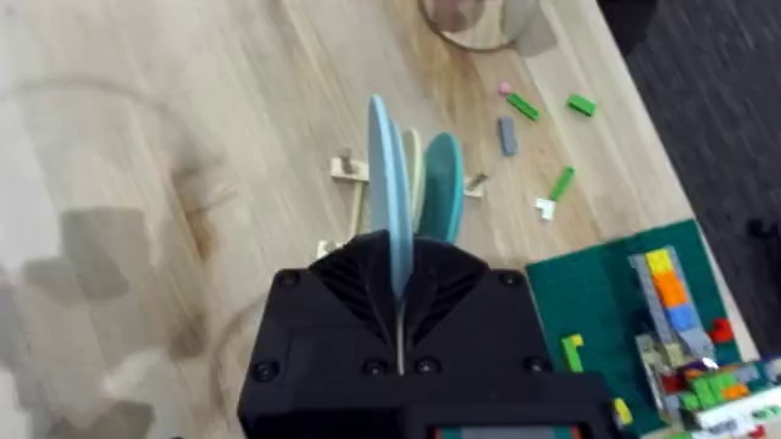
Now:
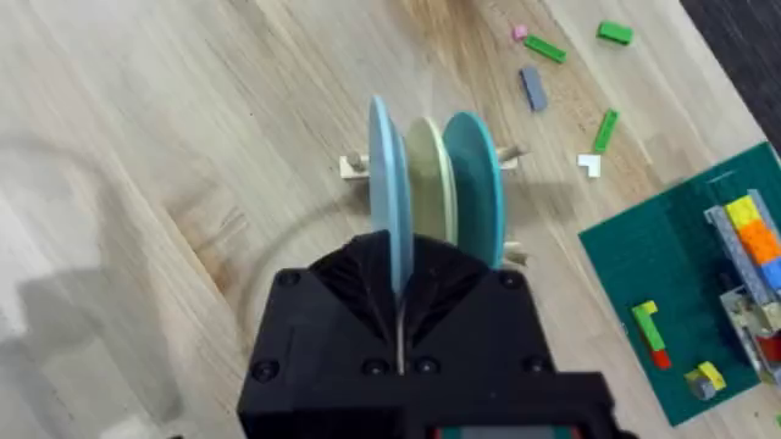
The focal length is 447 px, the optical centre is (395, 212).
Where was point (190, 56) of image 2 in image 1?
[224, 51]
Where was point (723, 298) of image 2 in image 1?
[637, 338]
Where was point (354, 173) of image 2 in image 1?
[343, 174]
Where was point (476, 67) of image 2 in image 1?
[463, 109]
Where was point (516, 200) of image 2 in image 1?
[477, 226]
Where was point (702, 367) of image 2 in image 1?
[615, 402]
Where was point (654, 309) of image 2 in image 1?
[580, 342]
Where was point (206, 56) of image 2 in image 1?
[238, 54]
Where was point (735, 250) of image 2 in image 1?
[649, 293]
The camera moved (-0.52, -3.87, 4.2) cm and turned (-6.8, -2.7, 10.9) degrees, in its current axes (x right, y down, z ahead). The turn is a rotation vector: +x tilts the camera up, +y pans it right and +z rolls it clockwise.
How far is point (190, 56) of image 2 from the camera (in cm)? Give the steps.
In image 1: (224, 51)
Lens distortion: small
Corrected for the turn = (224, 51) rotated by (6.8, 2.7, -10.9) degrees = (207, 27)
Disparity in y = 27 - 56 = -29 px
Pixels from centre = 27 - 212 = -185 px
Depth = (focal length * move down - pixels from centre * move ahead) / disparity = (447 * (-3.87) - (-185) * 4.2) / (-29) = (-1729.89 - (-777)) / (-29) = -952.89 / (-29) = 32.9 cm
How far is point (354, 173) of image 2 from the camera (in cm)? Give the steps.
In image 1: (343, 174)
Lens distortion: small
Corrected for the turn = (343, 174) rotated by (6.8, 2.7, -10.9) degrees = (352, 129)
Disparity in y = 129 - 173 = -44 px
Pixels from centre = 129 - 212 = -83 px
Depth = (focal length * move down - pixels from centre * move ahead) / disparity = (447 * (-3.87) - (-83) * 4.2) / (-44) = (-1729.89 - (-348.6)) / (-44) = -1381.29 / (-44) = 31.4 cm
